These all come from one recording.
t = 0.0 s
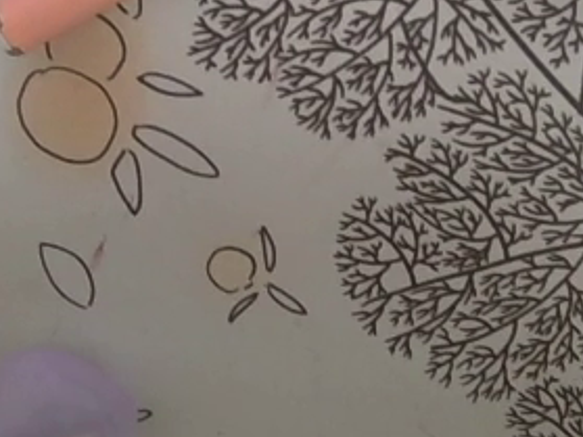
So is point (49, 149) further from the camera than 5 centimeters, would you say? yes
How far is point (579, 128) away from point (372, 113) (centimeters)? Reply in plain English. A string stretched from point (579, 128) to point (372, 113) would measure 2.3 centimeters.
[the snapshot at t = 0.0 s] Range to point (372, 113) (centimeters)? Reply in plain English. The camera is separated from point (372, 113) by 8.9 centimeters.
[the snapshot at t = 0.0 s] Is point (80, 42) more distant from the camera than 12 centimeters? no
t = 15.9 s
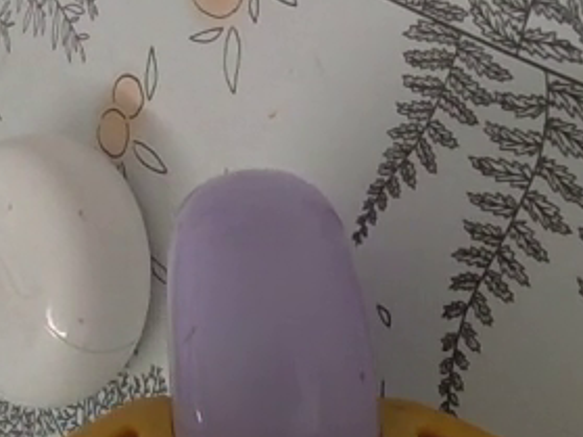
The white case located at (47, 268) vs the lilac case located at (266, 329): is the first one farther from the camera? yes
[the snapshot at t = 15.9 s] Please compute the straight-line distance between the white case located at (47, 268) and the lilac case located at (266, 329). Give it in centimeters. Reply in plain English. Between the white case located at (47, 268) and the lilac case located at (266, 329), the distance is 7.0 centimeters.
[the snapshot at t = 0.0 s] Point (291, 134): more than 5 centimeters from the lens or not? yes
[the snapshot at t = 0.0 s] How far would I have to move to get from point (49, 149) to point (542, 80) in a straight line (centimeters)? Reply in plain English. Between point (49, 149) and point (542, 80), the distance is 5.4 centimeters.
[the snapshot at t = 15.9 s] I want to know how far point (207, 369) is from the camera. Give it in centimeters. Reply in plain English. The depth of point (207, 369) is 7.6 centimeters.
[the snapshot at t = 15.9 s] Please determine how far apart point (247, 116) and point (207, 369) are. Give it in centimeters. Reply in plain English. Point (207, 369) lies at a distance from point (247, 116) of about 6.4 centimeters.
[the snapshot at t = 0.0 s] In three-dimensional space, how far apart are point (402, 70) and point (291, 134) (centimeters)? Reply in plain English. The distance separating point (402, 70) and point (291, 134) is roughly 1.4 centimeters.
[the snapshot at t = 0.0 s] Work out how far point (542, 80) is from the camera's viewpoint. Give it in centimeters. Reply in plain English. The camera sees point (542, 80) at a depth of 8.9 centimeters.
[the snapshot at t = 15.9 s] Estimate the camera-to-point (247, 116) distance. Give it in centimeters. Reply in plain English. Along the camera's viewing axis, point (247, 116) is 13.3 centimeters out.
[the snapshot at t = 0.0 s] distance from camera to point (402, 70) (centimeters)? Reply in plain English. The distance between the lens and point (402, 70) is 8.7 centimeters.
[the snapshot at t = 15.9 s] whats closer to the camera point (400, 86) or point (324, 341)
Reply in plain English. Looking at point (400, 86) and point (324, 341), what sits nearer the lens is point (324, 341).
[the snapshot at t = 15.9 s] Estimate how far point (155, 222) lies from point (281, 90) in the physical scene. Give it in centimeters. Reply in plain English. The distance separating point (281, 90) and point (155, 222) is roughly 3.7 centimeters.
